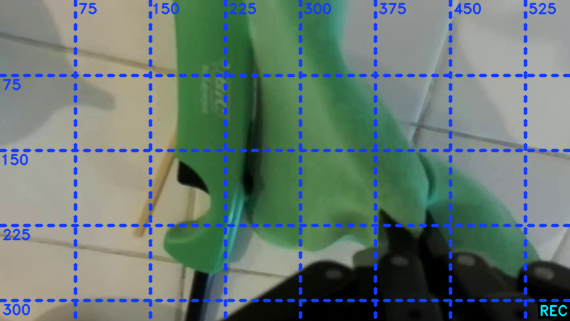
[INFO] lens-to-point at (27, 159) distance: 10.2 in.
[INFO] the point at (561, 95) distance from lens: 9.5 in.
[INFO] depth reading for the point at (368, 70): 9.4 in.
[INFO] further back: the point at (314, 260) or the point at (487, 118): The point at (314, 260).
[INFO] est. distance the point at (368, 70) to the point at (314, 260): 4.7 in.
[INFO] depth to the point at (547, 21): 8.9 in.
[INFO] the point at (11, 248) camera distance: 11.1 in.
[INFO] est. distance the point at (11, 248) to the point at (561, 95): 12.4 in.
